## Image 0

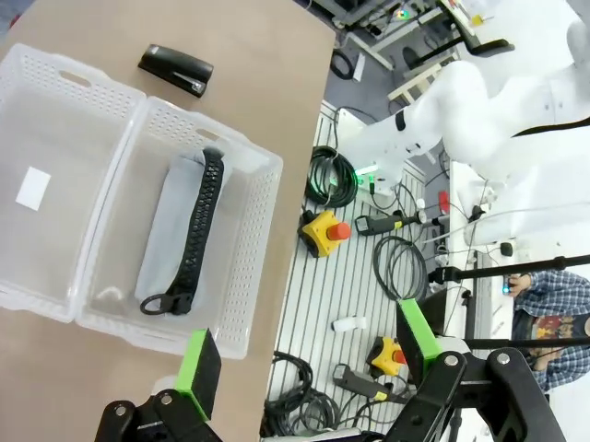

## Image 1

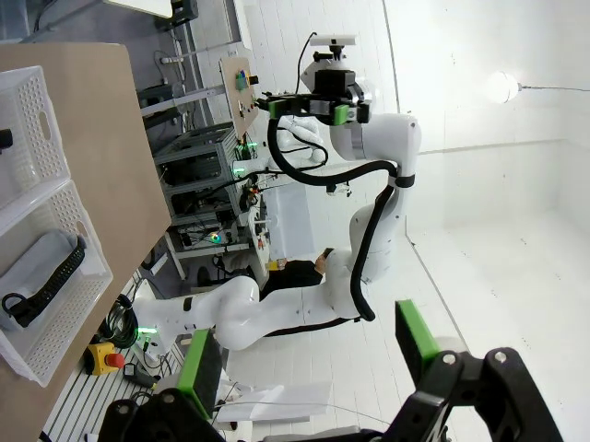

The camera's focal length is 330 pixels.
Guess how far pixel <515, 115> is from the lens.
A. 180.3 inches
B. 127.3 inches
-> B
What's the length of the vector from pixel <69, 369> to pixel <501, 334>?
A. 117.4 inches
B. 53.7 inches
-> A
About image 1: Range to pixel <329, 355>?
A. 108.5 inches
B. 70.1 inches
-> A
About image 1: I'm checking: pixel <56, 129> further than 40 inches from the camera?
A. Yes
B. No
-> B
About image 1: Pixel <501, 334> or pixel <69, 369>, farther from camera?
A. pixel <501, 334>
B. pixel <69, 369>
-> A
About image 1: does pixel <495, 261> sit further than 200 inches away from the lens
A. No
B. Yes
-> A
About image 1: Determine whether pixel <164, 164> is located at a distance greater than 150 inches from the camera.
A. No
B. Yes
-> A
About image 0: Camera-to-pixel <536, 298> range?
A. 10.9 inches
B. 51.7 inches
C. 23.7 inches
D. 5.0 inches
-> B
